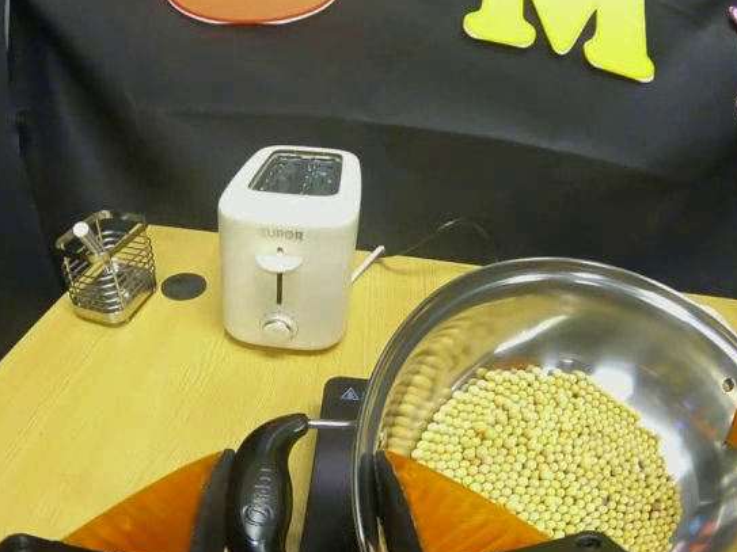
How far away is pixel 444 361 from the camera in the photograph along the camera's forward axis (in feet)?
0.700

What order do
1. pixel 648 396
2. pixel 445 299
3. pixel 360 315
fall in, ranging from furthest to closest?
pixel 360 315 → pixel 648 396 → pixel 445 299

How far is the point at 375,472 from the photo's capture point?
12.6 cm

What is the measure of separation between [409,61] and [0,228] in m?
0.693

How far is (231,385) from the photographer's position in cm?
34.7

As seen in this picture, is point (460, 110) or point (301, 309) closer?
point (301, 309)

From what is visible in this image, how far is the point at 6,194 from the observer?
49.5cm

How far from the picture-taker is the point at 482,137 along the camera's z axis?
0.604m

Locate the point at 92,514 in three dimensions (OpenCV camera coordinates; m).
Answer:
(-0.180, 0.188, 0.208)

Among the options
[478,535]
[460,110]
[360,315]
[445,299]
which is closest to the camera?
[478,535]

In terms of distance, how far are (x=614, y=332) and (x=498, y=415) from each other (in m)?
0.099

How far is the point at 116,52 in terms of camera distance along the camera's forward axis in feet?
1.568

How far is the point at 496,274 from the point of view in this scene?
21.8cm

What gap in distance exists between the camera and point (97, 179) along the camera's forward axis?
1.895ft

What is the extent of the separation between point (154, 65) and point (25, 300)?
1.603ft

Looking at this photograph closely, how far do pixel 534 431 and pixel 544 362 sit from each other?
5.2 cm

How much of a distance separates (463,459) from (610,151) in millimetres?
635

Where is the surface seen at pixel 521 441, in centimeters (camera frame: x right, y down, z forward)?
(8.3, 9.8, 20.3)

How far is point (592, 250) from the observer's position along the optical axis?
2.288 ft

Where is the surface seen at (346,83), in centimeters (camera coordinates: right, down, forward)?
(-2.4, -30.8, 55.7)

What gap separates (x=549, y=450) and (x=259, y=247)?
0.260 m

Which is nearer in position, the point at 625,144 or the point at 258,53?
the point at 258,53

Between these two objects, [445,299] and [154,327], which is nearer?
[445,299]
